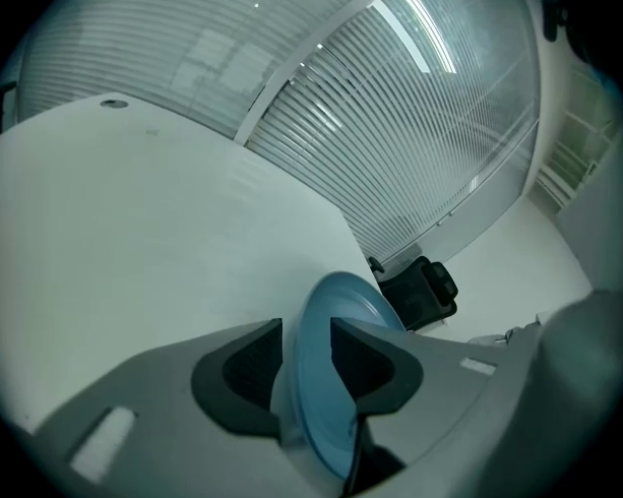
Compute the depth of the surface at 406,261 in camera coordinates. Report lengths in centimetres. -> 124.0 centimetres
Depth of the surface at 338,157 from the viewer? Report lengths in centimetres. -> 45.0 centimetres
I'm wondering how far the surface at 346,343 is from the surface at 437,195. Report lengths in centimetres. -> 98.4 centimetres
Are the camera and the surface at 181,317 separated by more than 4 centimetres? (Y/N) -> Y
